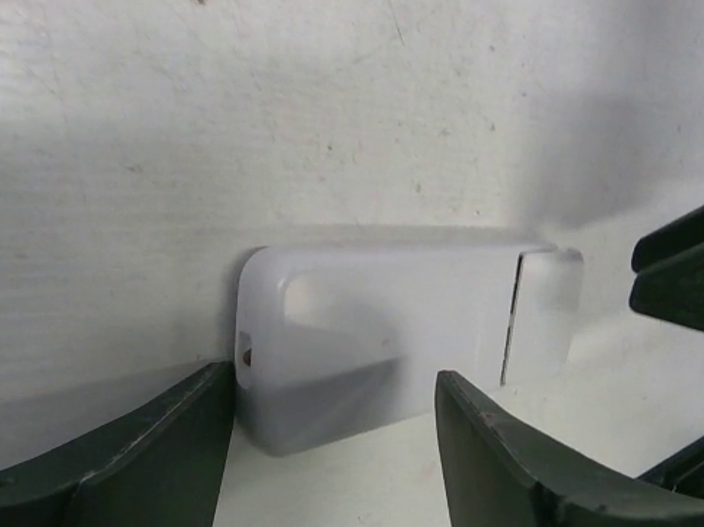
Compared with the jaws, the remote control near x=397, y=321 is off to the right.
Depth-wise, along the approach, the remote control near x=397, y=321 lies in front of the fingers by 19 mm.
